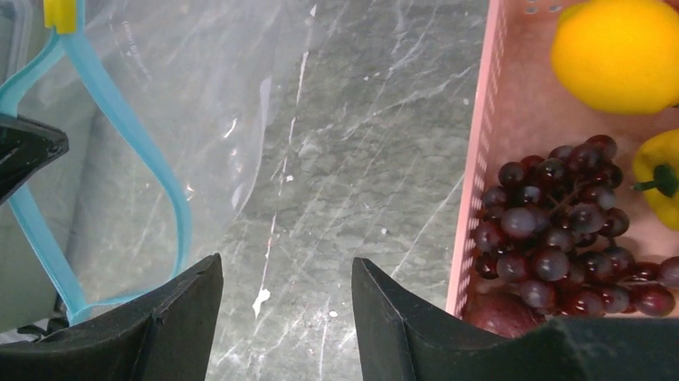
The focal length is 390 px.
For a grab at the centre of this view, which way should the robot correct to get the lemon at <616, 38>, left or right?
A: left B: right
B
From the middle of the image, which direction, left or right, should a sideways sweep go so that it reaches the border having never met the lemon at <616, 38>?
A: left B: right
A
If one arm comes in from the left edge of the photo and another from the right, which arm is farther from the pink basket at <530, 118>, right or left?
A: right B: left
B
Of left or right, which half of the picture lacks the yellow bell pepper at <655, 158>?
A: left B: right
A
